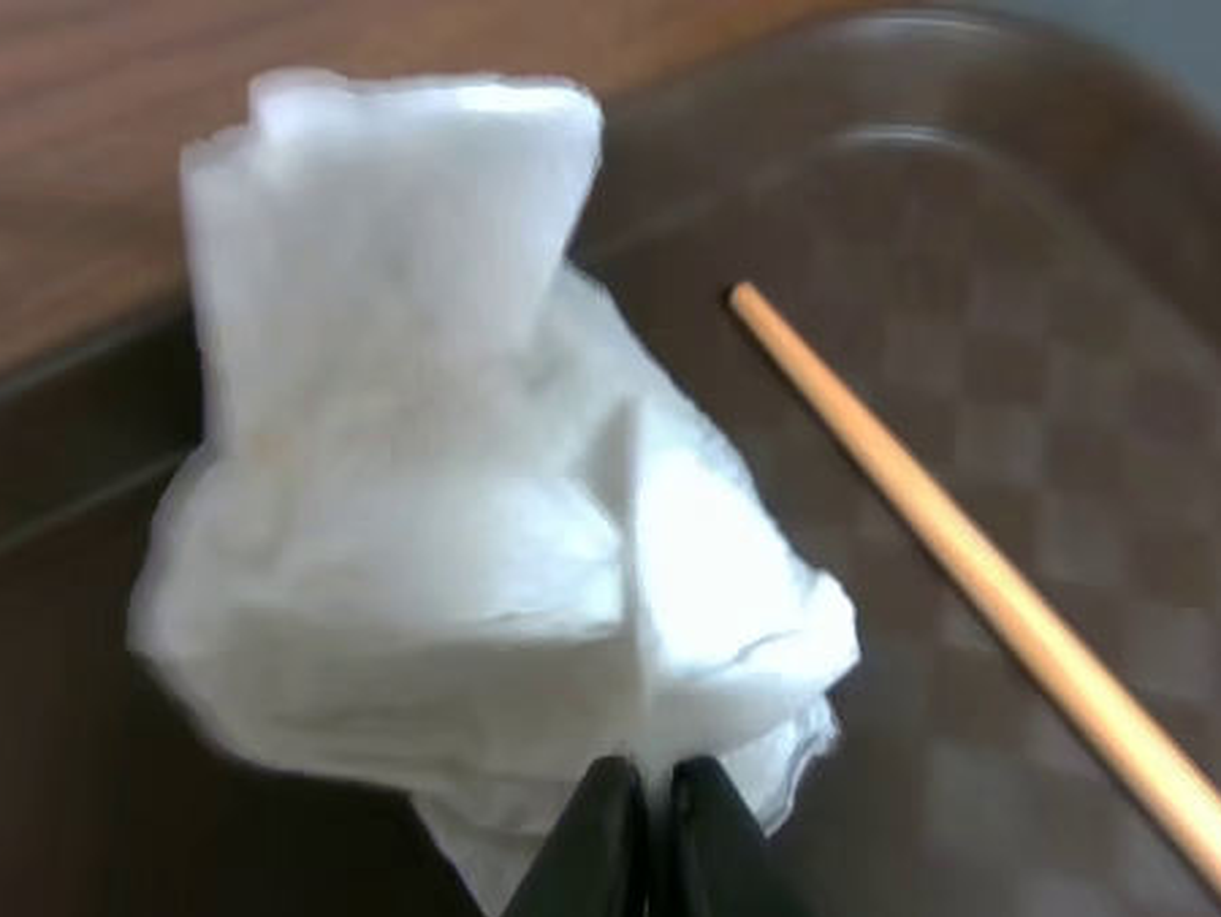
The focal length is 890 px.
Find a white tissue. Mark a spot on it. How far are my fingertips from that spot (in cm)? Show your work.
Where the fingertips would meet: at (648, 801), depth ≈ 9.5 cm
White tissue: at (478, 592), depth ≈ 10.8 cm
Ahead = object depth - fingertip depth = 10.8 - 9.5 = 1.3 cm
Right of the fingertips ≈ -2.1 cm
Down from the fingertips ≈ -2.1 cm
Straight-line distance = sqrt(ahead^2 + right^2 + down^2) = sqrt(1.3^2 + (-2.1)^2 + (-2.1)^2) = 3.2 cm
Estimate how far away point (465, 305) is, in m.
0.120
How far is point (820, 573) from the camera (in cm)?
11.8
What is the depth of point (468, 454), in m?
0.115
